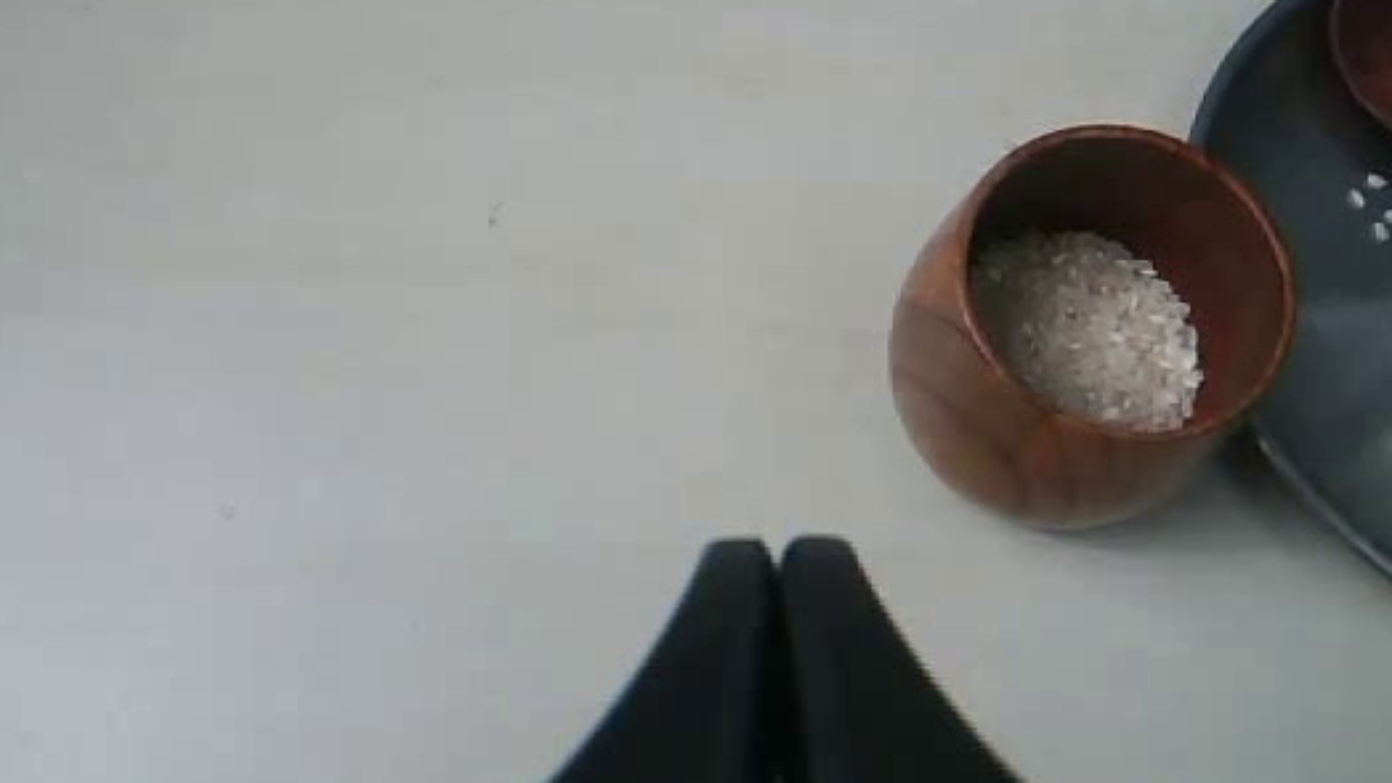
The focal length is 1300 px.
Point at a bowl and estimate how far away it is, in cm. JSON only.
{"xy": [1050, 468], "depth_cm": 25.3}
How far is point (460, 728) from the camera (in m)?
0.283
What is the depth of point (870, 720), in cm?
8.4
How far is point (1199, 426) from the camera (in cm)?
23.9
